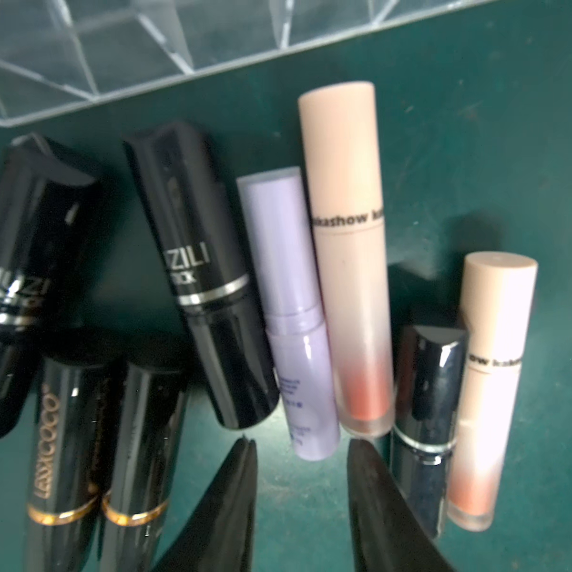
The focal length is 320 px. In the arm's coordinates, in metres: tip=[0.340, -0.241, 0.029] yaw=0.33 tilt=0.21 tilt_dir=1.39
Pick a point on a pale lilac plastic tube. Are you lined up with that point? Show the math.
Pale lilac plastic tube: at (272, 197)
Going straight down, the gripper lands at: (302, 449)
Offset right in the image: about -0.006 m
Offset up in the image: about 0.071 m
Image right, in the arm's axes = (cos(yaw), sin(yaw)) = (cos(0.33), sin(0.33)) = (0.946, 0.324)
Image up, in the arm's axes = (-sin(yaw), cos(yaw)) = (-0.324, 0.946)
Move = offset right * image right + offset up * image up = -0.006 * (0.946, 0.324) + 0.071 * (-0.324, 0.946) = (-0.029, 0.065) m
Target = tip + move = (0.340, -0.241) + (-0.029, 0.065) = (0.311, -0.176) m
Distance to move = sqrt((-0.029)^2 + 0.065^2) = 0.071 m
Lined up (within 0.02 m)? 0.071 >= 0.02, so no
